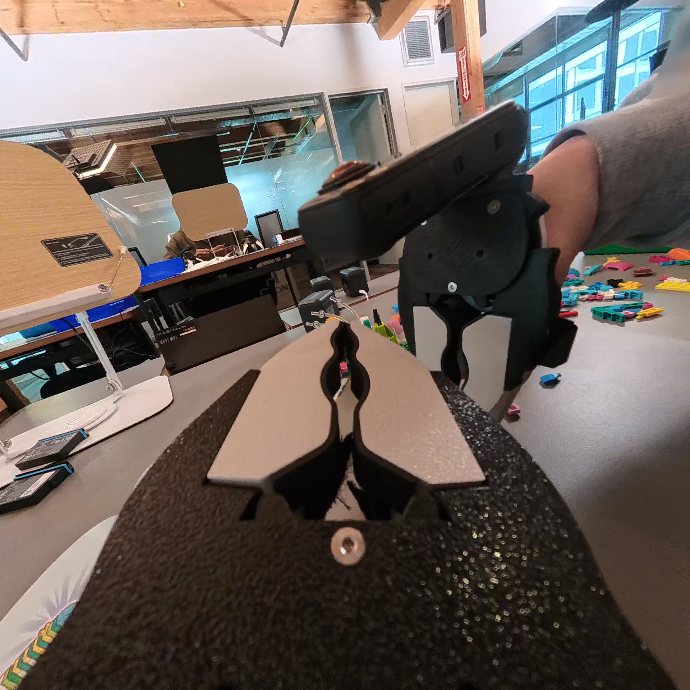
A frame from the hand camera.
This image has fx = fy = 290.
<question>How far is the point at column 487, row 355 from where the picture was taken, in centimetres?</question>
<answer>It's 15.8 cm away.</answer>
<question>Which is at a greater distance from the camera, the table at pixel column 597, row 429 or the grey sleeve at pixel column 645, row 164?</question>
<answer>The table is the more distant one.</answer>
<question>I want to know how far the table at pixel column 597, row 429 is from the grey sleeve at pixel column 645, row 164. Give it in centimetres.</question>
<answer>Around 15.1 cm, point to point.</answer>
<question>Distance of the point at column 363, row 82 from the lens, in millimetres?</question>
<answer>Its depth is about 3799 mm.</answer>
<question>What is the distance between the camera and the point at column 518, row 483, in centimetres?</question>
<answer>It's about 6.3 cm away.</answer>
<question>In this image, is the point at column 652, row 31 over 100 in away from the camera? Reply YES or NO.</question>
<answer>YES</answer>
